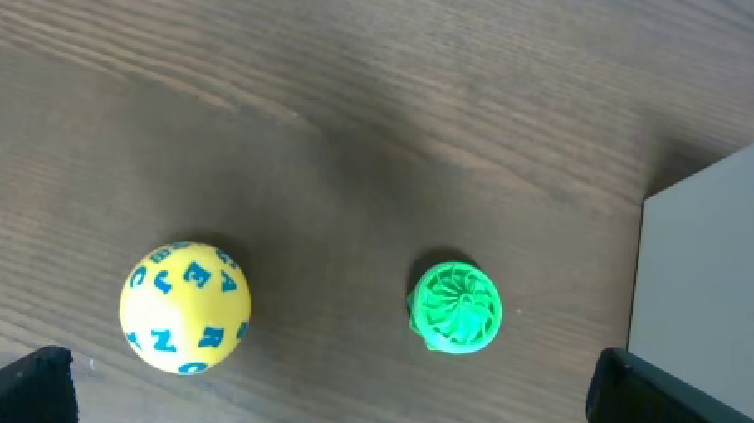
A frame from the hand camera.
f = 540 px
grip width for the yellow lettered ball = 62 mm.
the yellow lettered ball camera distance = 253 mm.
